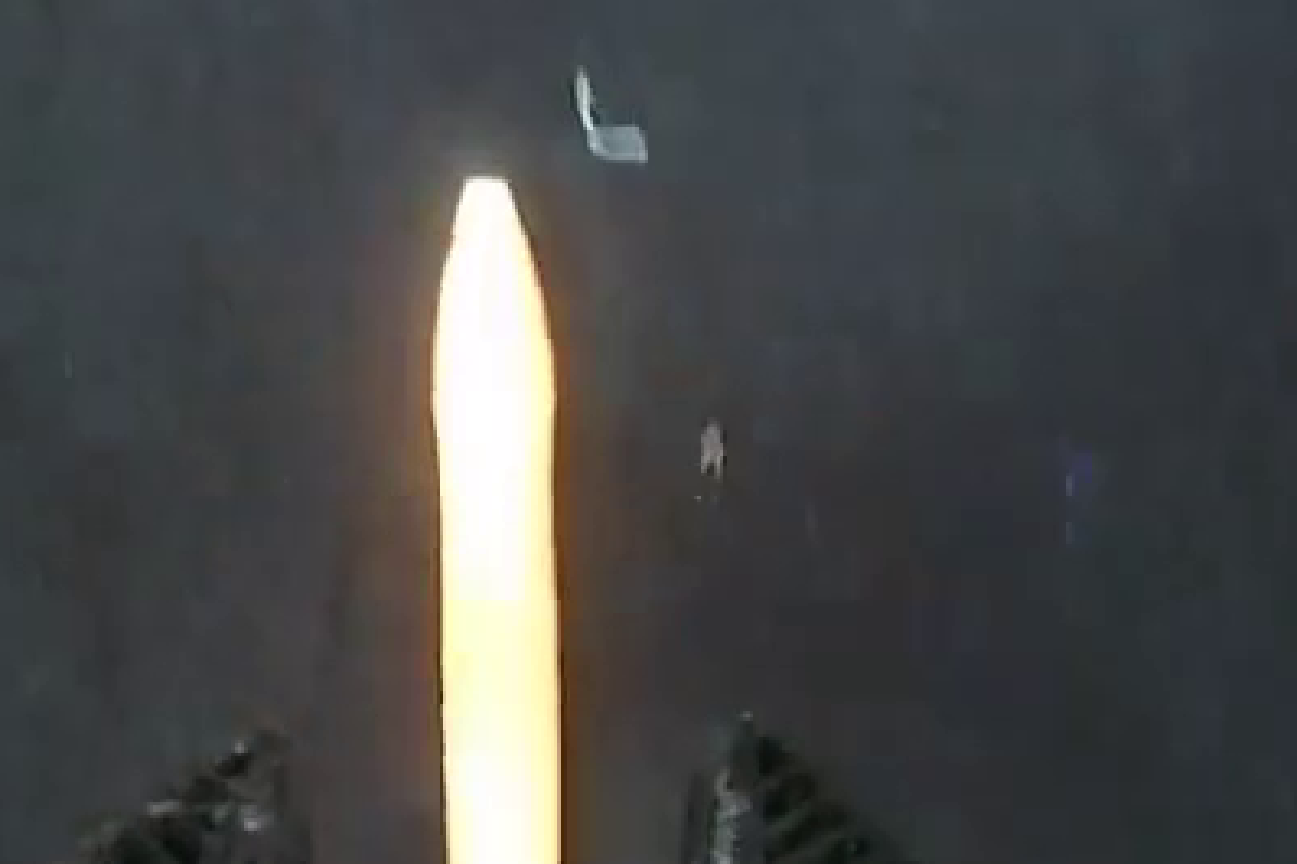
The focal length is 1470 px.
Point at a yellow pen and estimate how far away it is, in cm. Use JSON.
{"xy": [496, 568], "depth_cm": 14.1}
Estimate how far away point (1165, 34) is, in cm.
13.2
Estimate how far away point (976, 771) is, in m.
0.150
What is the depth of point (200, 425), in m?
0.139
